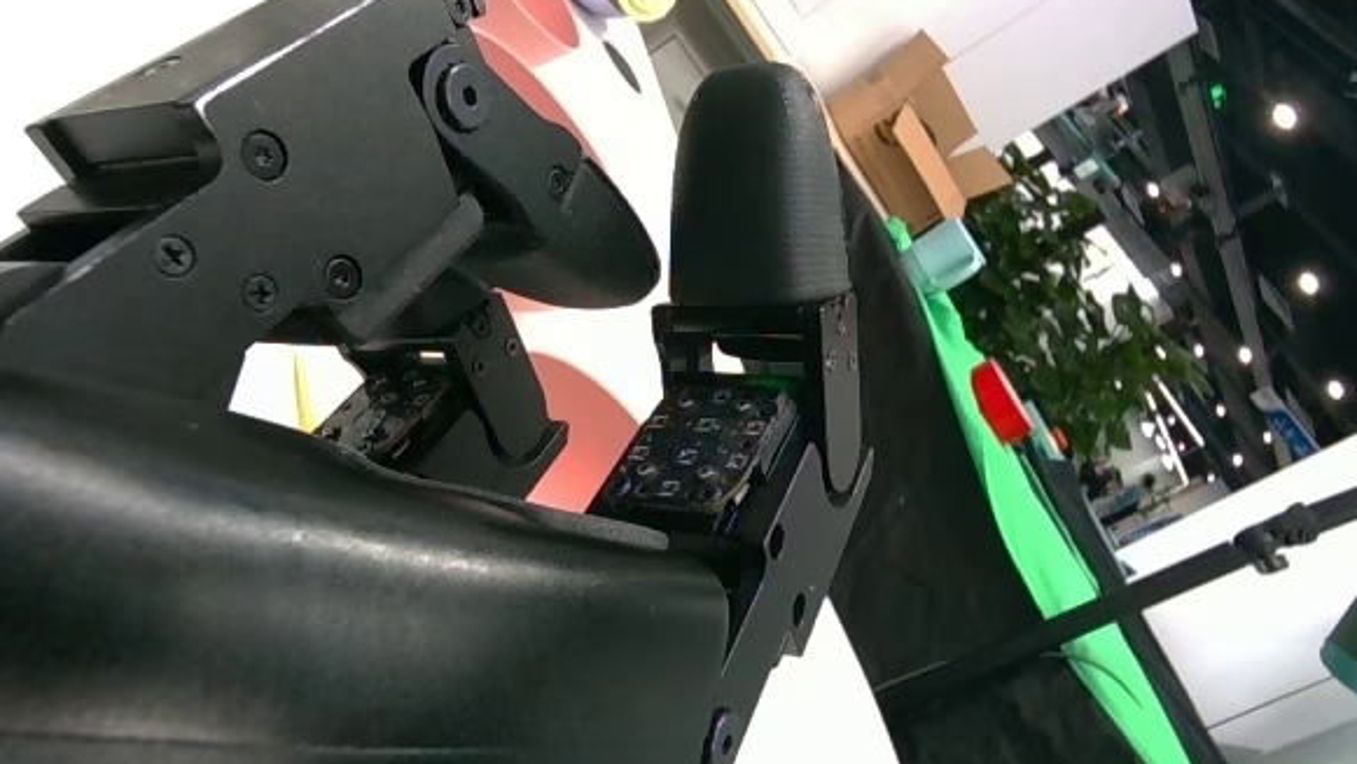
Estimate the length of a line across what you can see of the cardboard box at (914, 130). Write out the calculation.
Actual span ≈ 42.3 cm
Edges: (875, 68), (964, 208)
Span in pixels = √((964 − 875)² + (208 − 68)²) = 166 px
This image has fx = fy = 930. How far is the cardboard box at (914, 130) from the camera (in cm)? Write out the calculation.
Depth = focal length × actual span / span in pixels = 930 × 42.3 / 166 = 237.0 cm
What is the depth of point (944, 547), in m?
0.937
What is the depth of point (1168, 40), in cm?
254.4
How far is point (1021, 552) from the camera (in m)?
0.910
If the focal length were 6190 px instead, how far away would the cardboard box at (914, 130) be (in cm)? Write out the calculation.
Depth = focal length × actual span / span in pixels = 6190 × 42.3 / 166 = 1577.3 cm
